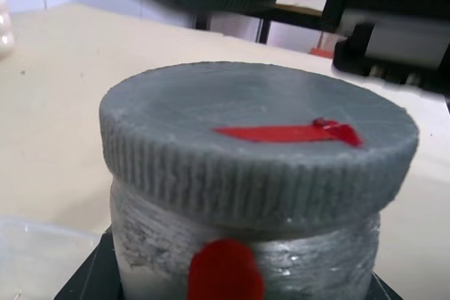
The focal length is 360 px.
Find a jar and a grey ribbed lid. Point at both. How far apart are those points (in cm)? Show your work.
Jar: at (313, 238), depth ≈ 5.5 cm
Grey ribbed lid: at (261, 196), depth ≈ 5.2 cm
Difference across the image ≈ 1.1 cm
Depth difference = 5.5 - 5.2 = 0.3 cm
Total distance = sqrt(difference across the image^2 + depth difference^2) = sqrt(1.1^2 + 0.3^2) = 1.1 cm
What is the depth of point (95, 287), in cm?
6.4
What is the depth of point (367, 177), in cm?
5.3
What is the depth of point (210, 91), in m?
0.064
